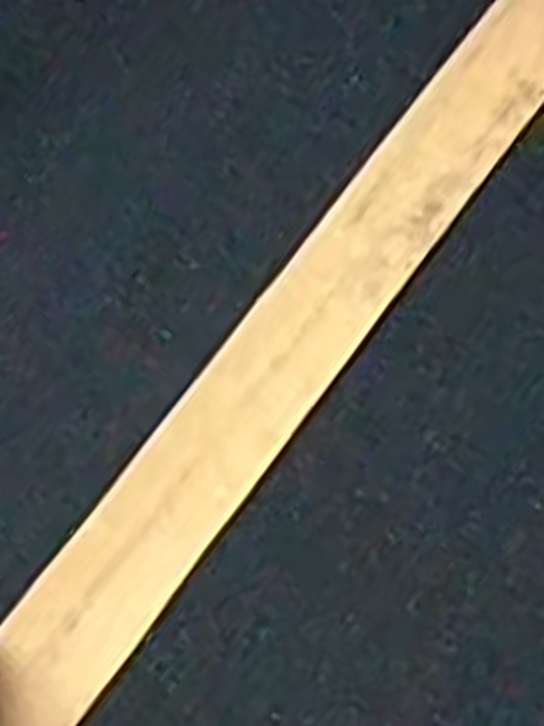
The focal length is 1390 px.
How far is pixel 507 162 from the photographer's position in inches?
12.97

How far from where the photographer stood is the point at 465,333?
0.321 m

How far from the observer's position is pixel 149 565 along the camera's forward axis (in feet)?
0.985

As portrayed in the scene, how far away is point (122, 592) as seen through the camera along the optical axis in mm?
298

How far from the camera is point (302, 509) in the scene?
0.307 meters

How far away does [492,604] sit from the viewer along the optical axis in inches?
11.97

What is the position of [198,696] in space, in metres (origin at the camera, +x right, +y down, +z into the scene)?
(-0.016, 0.071, 0.295)

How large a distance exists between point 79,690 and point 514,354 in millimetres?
123

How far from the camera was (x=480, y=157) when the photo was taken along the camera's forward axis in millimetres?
326

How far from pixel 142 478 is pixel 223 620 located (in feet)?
0.117

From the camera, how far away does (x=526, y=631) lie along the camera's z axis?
11.87 inches

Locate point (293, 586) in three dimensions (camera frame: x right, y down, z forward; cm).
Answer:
(0.5, 4.9, 30.3)

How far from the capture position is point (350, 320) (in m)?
0.316

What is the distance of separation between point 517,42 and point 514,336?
73 mm

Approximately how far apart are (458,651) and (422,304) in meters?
0.079

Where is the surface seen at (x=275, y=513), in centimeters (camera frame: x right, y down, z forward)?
(0.1, 3.3, 30.6)

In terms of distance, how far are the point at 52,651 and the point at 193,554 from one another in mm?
36
